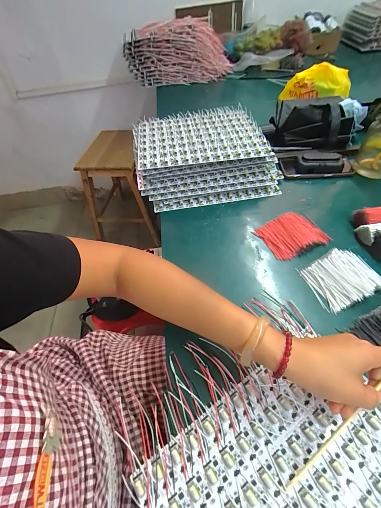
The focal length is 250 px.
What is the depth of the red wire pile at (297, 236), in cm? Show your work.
Opposite edges: (253, 232), (331, 240)
True size ~ 15.0 cm
Apparent size = sqrt((331 - 253)**2 + (240 - 232)**2) = 78 px
Depth = focal length * true size / apparent size = 250 * 15.0 / 78 = 48.1 cm
